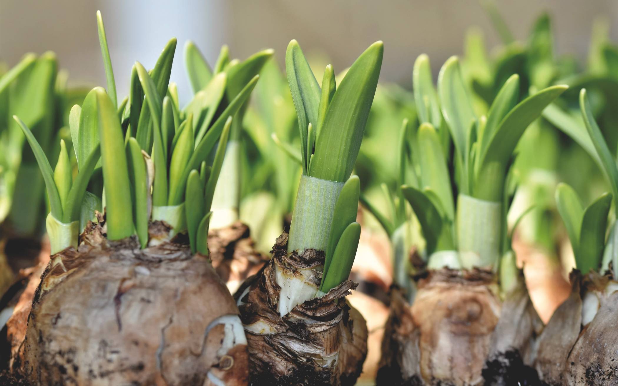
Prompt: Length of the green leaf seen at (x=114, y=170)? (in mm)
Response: 48 millimetres.

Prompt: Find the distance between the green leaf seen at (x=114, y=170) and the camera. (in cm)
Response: 20.4 centimetres.

